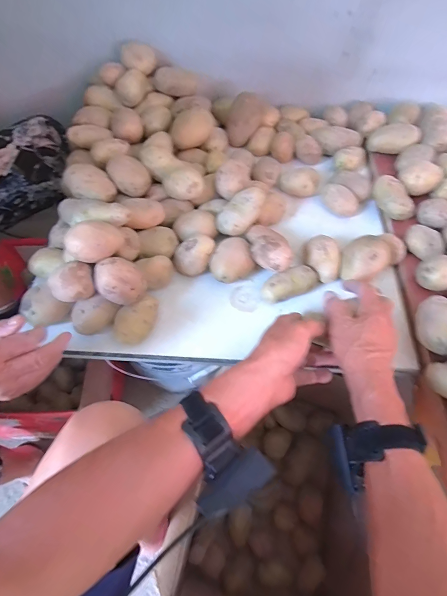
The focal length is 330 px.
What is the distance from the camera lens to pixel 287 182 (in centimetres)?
61.1

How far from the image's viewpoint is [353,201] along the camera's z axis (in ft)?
1.943

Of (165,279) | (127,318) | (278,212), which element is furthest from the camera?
(278,212)

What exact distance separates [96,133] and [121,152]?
10.0 cm

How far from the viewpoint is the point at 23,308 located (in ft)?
1.495

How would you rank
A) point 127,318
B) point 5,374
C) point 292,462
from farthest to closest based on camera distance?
1. point 292,462
2. point 127,318
3. point 5,374

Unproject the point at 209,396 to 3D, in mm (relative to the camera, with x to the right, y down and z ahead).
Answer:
(-13, 94, 316)

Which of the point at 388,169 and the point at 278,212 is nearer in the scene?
the point at 278,212

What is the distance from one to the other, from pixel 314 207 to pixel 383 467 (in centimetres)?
45.3

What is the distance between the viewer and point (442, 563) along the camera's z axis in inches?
9.15

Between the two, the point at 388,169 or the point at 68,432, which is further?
the point at 388,169

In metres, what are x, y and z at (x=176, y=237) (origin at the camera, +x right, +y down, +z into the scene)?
(-0.075, -0.098, 0.529)

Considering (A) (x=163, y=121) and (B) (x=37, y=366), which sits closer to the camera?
(B) (x=37, y=366)

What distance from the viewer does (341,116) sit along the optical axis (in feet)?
2.306

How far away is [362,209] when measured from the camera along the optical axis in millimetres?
620

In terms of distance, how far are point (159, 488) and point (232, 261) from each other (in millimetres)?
321

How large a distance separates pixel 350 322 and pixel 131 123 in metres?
0.515

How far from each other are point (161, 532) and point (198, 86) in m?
0.858

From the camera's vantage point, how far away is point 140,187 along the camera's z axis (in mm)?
547

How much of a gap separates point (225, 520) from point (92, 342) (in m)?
0.477

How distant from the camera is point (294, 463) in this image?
0.729 meters

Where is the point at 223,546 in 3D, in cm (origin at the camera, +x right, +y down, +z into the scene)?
(0.1, 50.1, 66.6)

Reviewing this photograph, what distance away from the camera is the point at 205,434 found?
29.3 centimetres
